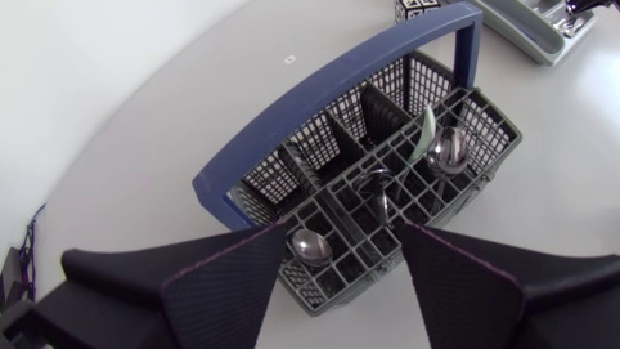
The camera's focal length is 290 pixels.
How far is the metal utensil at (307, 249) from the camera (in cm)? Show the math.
True size ≈ 2.1 cm
Endpoints: (297, 257), (324, 239)
Size in the image = √((324 - 297)² + (257 - 239)²) = 32 px
Distance = focal length × true size / size in the image = 290 × 2.1 / 32 = 19.0 cm
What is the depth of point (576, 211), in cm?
27.5
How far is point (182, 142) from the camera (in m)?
0.42
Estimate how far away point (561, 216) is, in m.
0.28
